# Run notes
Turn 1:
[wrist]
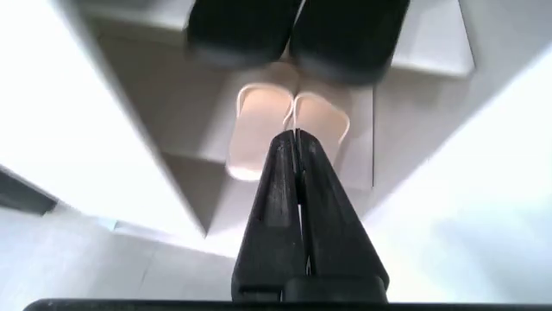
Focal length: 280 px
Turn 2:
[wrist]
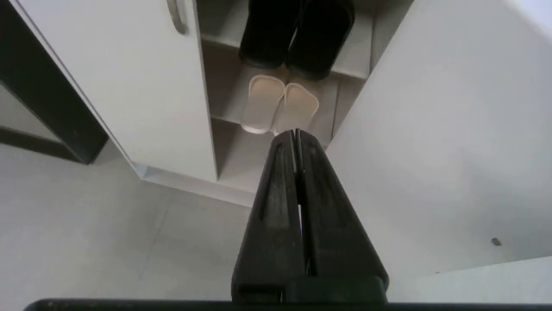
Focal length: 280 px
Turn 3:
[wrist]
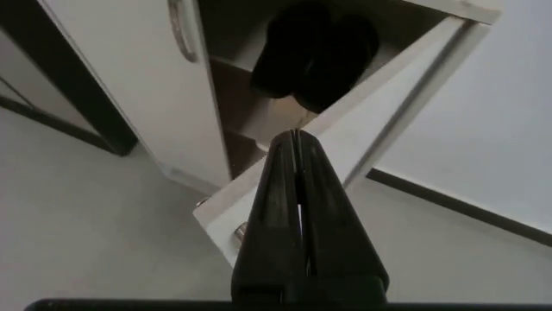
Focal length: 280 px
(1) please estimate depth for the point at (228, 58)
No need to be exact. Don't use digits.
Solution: four hundred ninety-eight millimetres
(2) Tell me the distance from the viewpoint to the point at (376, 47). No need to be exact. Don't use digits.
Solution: four hundred eighty-eight millimetres
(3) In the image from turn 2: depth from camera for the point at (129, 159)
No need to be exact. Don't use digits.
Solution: nine hundred twelve millimetres
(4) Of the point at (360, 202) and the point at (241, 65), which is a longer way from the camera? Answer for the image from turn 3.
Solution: the point at (360, 202)
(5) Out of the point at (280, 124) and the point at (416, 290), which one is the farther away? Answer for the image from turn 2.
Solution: the point at (416, 290)
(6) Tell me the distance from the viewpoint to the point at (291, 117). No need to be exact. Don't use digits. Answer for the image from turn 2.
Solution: seven hundred three millimetres
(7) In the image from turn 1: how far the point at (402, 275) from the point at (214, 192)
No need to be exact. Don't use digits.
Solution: five hundred eighteen millimetres
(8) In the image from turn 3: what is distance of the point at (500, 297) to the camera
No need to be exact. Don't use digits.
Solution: eight hundred sixty-nine millimetres
